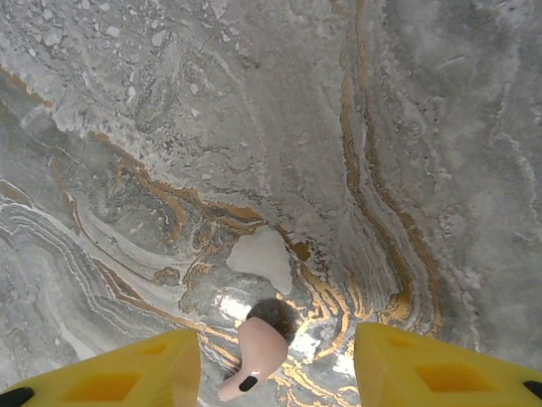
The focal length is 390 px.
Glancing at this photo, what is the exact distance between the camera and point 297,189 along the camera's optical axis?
0.364 feet

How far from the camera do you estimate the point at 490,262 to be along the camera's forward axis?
0.332ft

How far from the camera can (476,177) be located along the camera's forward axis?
0.098m

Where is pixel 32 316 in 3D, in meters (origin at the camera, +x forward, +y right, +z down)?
(0.146, -0.090, 0.043)

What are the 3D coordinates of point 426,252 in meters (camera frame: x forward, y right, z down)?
(0.105, 0.042, 0.013)

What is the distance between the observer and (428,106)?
0.322 ft

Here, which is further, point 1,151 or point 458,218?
point 1,151

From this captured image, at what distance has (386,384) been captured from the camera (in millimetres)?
70

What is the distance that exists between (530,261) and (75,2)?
150 mm

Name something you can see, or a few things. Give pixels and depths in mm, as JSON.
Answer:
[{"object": "loose earbud", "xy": [259, 353], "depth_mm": 111}]

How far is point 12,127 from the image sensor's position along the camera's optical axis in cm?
13.3

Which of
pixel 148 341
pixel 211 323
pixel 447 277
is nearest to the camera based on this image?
pixel 148 341

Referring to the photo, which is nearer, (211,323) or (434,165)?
(434,165)

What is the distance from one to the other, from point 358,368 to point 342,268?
0.029 meters

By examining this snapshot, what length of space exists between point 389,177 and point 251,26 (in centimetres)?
5.6

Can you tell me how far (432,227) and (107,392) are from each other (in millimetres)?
85

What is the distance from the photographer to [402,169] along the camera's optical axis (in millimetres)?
103

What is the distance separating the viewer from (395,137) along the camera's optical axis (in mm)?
102
